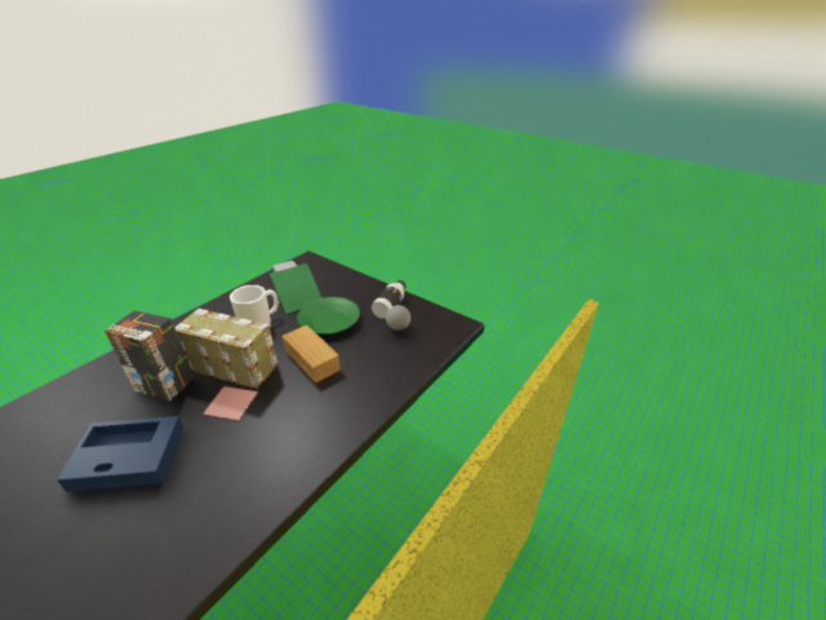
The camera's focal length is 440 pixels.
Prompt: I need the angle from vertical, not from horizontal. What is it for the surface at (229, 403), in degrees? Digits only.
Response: 90

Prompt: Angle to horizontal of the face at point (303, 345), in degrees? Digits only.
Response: 1

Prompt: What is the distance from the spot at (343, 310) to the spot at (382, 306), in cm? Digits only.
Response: 10.4

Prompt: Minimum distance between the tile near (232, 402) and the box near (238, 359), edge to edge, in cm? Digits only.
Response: 0.9

